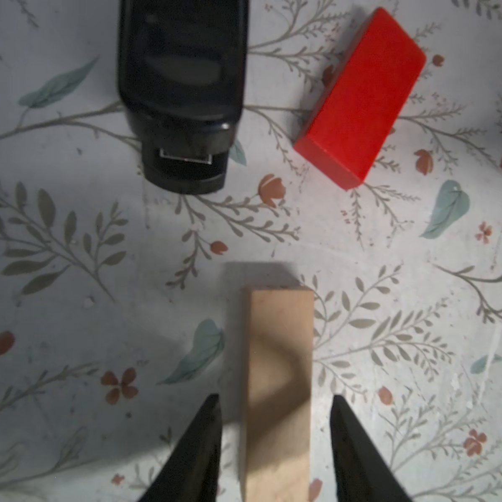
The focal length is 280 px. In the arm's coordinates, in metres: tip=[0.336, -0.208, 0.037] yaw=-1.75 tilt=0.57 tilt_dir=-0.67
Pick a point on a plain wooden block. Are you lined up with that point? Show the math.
Plain wooden block: pixel (277, 382)
Going straight down, the gripper lands at: (270, 402)
Gap right in the image ≈ 0.003 m
Gap up in the image ≈ 0.006 m
Image right, in the arm's axes = (cos(yaw), sin(yaw)) = (cos(-1.75), sin(-1.75)) = (-0.178, -0.984)
Image up, in the arm's axes = (-sin(yaw), cos(yaw)) = (0.984, -0.178)
Move = gap right × image right + gap up × image up = 0.003 × (-0.178, -0.984) + 0.006 × (0.984, -0.178) = (0.005, -0.004) m
Target = tip + move = (0.336, -0.208) + (0.005, -0.004) = (0.341, -0.212) m
Distance to move = √(0.005² + (-0.004)²) = 0.006 m
Lined up (within 0.02 m)? 0.006 < 0.02, so yes
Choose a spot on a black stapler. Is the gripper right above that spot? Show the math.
Black stapler: pixel (182, 87)
Going straight down, the gripper lands at: (270, 402)
Gap right in the image ≈ -0.029 m
Gap up in the image ≈ 0.082 m
Image right, in the arm's axes = (cos(yaw), sin(yaw)) = (cos(-1.75), sin(-1.75)) = (-0.178, -0.984)
Image up, in the arm's axes = (-sin(yaw), cos(yaw)) = (0.984, -0.178)
Move = gap right × image right + gap up × image up = -0.029 × (-0.178, -0.984) + 0.082 × (0.984, -0.178) = (0.086, 0.014) m
Target = tip + move = (0.336, -0.208) + (0.086, 0.014) = (0.422, -0.194) m
Distance to move = √(0.086² + 0.014²) = 0.087 m
Lined up (within 0.02 m)? 0.087 ≥ 0.02, so no
